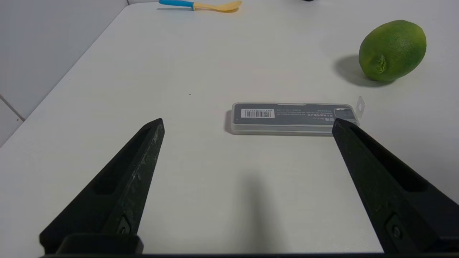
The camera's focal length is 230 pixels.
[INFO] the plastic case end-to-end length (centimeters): 12.3
